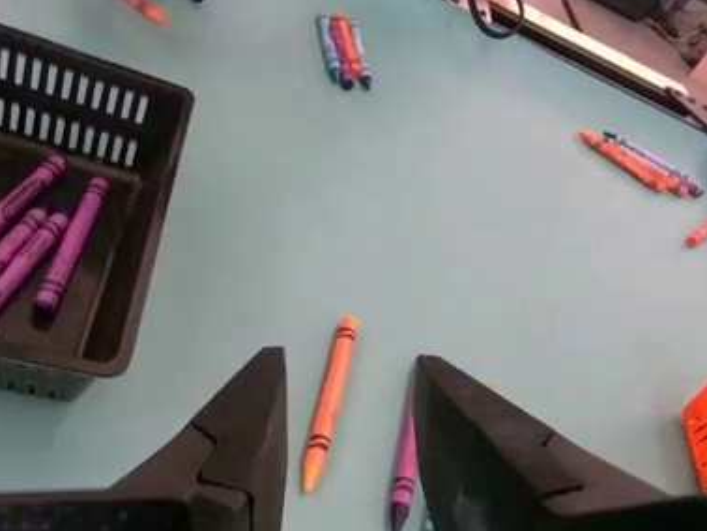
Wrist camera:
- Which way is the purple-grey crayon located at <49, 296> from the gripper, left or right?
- left
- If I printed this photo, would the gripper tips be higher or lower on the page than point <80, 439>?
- higher
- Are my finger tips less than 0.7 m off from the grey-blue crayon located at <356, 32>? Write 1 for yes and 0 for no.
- 1
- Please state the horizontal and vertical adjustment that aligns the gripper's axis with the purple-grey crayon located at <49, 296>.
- left: 0.112 m; down: 0.036 m
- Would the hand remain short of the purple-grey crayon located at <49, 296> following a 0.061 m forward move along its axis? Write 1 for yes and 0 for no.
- 1
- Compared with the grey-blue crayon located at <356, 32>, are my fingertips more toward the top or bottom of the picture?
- bottom
